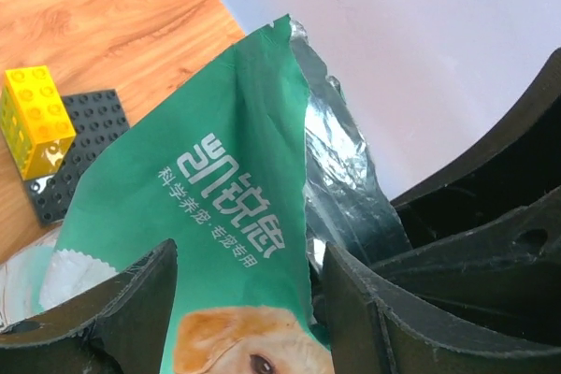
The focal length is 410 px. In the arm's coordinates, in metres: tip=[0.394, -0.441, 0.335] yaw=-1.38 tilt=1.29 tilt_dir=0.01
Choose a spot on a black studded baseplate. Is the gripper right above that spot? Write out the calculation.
Black studded baseplate: at (94, 108)
Where the gripper would land: (231, 256)
Error right in the picture ≈ -0.015 m
Error up in the picture ≈ 0.217 m
Picture right, in the arm's axes = (cos(yaw), sin(yaw)) = (cos(-1.38), sin(-1.38)) = (0.190, -0.982)
Picture up, in the arm's axes = (-sin(yaw), cos(yaw)) = (0.982, 0.190)
Move = error right × picture right + error up × picture up = -0.015 × (0.190, -0.982) + 0.217 × (0.982, 0.190) = (0.210, 0.056) m
New position = tip + move = (0.394, -0.441) + (0.210, 0.056) = (0.604, -0.385) m
Length of the move = √(0.210² + 0.056²) = 0.217 m
Lined up (within 0.02 m)? 0.217 ≥ 0.02, so no
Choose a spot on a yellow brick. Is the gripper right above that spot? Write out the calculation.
Yellow brick: at (34, 121)
Where the gripper would land: (231, 256)
Error right in the picture ≈ -0.073 m
Error up in the picture ≈ 0.133 m
Picture right, in the arm's axes = (cos(yaw), sin(yaw)) = (cos(-1.38), sin(-1.38)) = (0.190, -0.982)
Picture up, in the arm's axes = (-sin(yaw), cos(yaw)) = (0.982, 0.190)
Move = error right × picture right + error up × picture up = -0.073 × (0.190, -0.982) + 0.133 × (0.982, 0.190) = (0.117, 0.097) m
New position = tip + move = (0.394, -0.441) + (0.117, 0.097) = (0.511, -0.344) m
Length of the move = √(0.117² + 0.097²) = 0.152 m
Lined up (within 0.02 m)? 0.152 ≥ 0.02, so no
